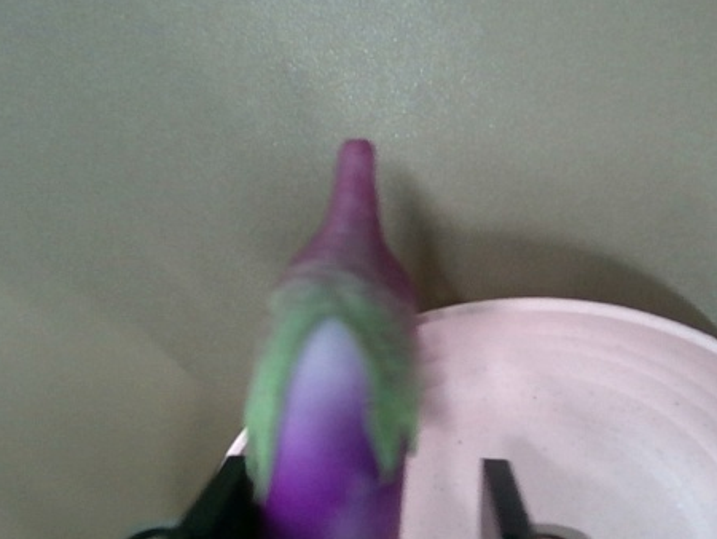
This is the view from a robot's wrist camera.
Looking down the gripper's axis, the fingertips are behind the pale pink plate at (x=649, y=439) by 1.5 cm.
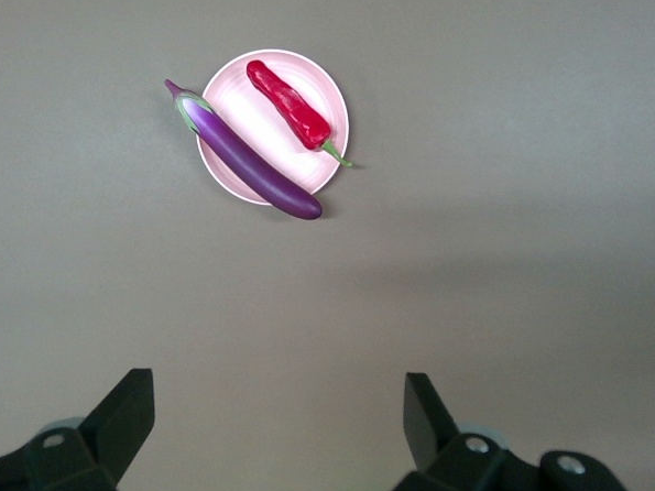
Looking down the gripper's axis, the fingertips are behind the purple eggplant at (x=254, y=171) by 37.1 cm.
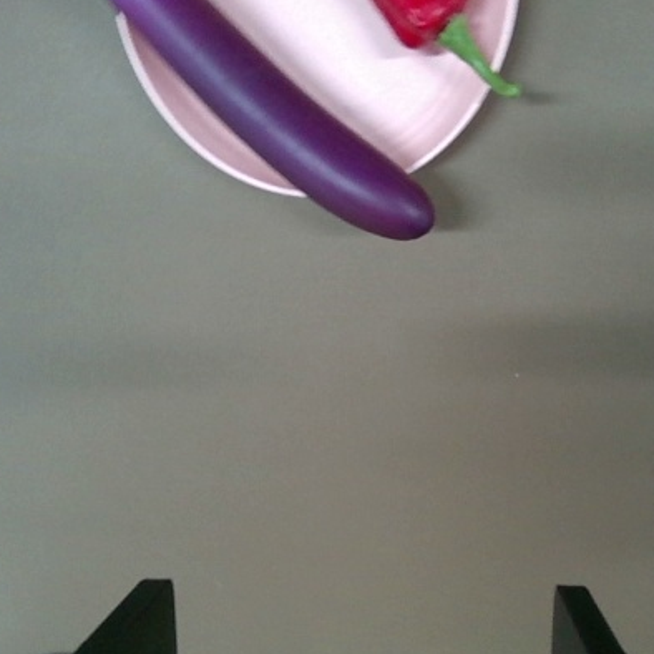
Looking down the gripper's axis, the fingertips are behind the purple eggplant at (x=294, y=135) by 15.0 cm.
